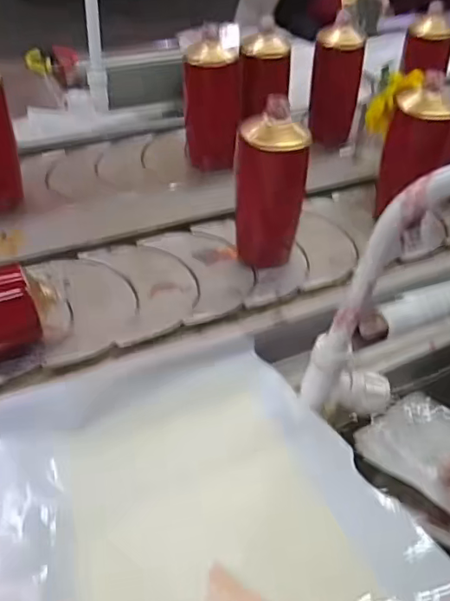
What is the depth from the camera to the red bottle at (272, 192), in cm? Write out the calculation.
Edge pixels: (277, 94), (262, 269)
Actual span across the line of sight ~ 20.7 cm
Span in the image = sqrt((277 - 262)**2 + (269 - 94)**2) = 176 px
Focal length ~ 560 px
Distance = focal length * actual span / span in the image = 560 * 20.7 / 176 = 65.9 cm
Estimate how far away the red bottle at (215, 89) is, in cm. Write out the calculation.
Edge pixels: (211, 24), (211, 170)
Actual span across the line of sight ~ 22.6 cm
Span in the image = 170 - 24 = 146 px
Distance = focal length * actual span / span in the image = 560 * 22.6 / 146 = 86.7 cm
